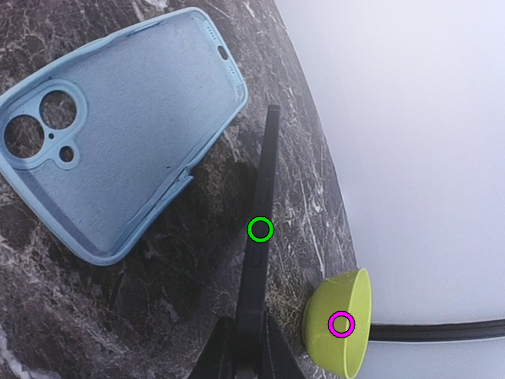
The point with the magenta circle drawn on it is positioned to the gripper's right.
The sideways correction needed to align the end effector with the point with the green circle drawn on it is 5 millimetres right.
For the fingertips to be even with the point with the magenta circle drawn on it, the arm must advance 62 millimetres.
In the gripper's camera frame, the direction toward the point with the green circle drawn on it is up.
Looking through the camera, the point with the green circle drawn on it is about 101 millimetres away.
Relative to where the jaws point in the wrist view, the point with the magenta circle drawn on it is 90 millimetres down.
